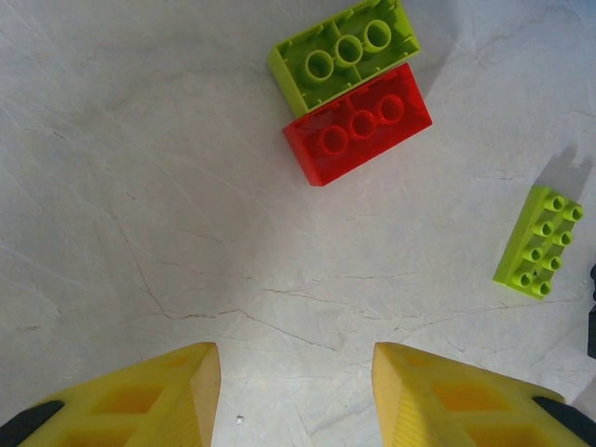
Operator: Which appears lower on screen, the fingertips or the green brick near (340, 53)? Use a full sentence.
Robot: In the 2D image, the fingertips appear lower than the green brick near (340, 53).
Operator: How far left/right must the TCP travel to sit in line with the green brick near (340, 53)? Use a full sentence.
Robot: For the fingers to line up with the green brick near (340, 53), the hand should shift 22 mm right.
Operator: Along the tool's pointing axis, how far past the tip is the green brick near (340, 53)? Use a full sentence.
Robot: Depth-wise, along the approach, the green brick near (340, 53) lies in front of the fingers by 120 mm.
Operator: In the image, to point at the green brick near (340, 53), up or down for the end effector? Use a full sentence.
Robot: Per the wrist feed, pointing the jaws at the green brick near (340, 53) needs a move up.
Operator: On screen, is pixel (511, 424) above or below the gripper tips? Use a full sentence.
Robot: In the picture, pixel (511, 424) is below the gripper tips.
